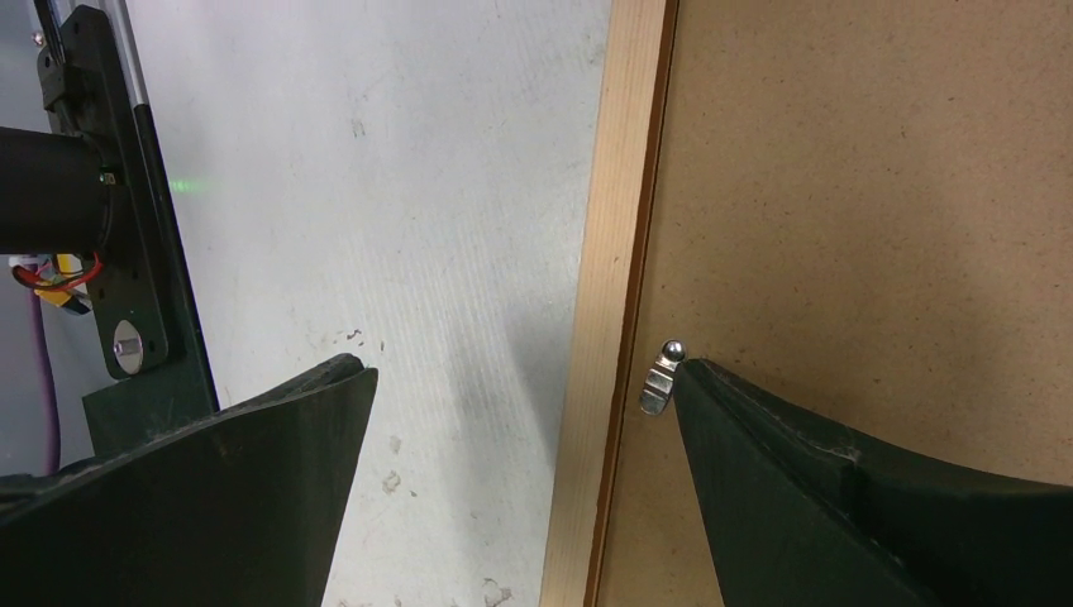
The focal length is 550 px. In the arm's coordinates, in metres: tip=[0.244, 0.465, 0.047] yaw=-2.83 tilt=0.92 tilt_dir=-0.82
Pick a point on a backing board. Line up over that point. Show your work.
Backing board: at (886, 190)
Going straight down, the gripper lands at: (559, 357)
Gap right in the image: about 0.084 m
Gap up in the image: about 0.045 m
Image right, in the arm's axes = (cos(yaw), sin(yaw)) = (cos(-2.83), sin(-2.83)) = (-0.952, -0.307)
Image up, in the arm's axes = (-sin(yaw), cos(yaw)) = (0.307, -0.952)
Move = gap right * image right + gap up * image up = 0.084 * (-0.952, -0.307) + 0.045 * (0.307, -0.952) = (-0.066, -0.069) m
Target = tip + move = (0.244, 0.465) + (-0.066, -0.069) = (0.178, 0.396) m
Distance to move = sqrt((-0.066)^2 + (-0.069)^2) = 0.095 m
Already lined up (within 0.02 m)? 0.095 >= 0.02, so no
